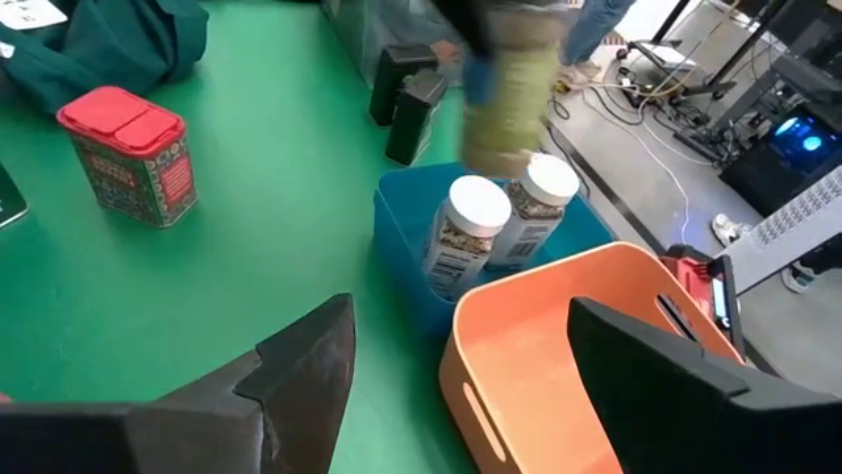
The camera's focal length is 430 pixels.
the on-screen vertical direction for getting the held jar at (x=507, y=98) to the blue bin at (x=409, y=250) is down
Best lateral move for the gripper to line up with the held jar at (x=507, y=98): right.
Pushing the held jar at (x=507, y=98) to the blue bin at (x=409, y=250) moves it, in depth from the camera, farther
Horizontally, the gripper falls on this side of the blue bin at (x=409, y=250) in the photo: right
